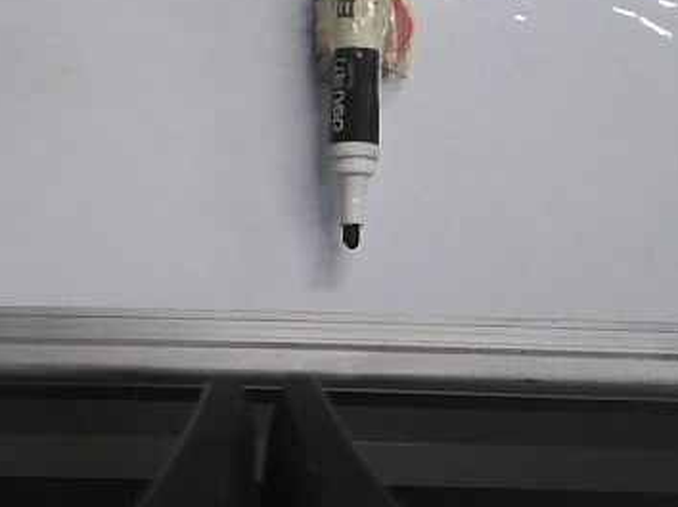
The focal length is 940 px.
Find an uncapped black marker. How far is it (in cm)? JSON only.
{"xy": [355, 8], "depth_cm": 27.8}
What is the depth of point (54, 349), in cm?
28.0
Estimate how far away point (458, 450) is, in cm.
28.0
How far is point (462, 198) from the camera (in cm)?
29.5
